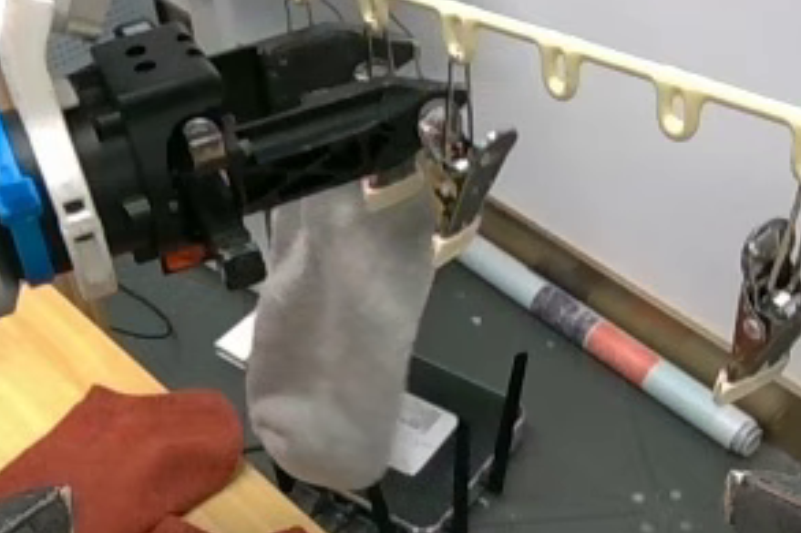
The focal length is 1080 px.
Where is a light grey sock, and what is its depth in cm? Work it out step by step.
Position in the image: (332, 334)
Opposite edges: (256, 307), (414, 339)
Apparent size = √((414 − 256)² + (339 − 307)²) = 161 px
Actual size ≈ 6.2 cm
Distance from the camera = focal length × actual size / apparent size = 1080 × 6.2 / 161 = 41.6 cm
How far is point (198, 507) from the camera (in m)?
0.491
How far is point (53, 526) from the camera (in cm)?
9.8
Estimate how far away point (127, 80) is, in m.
0.284
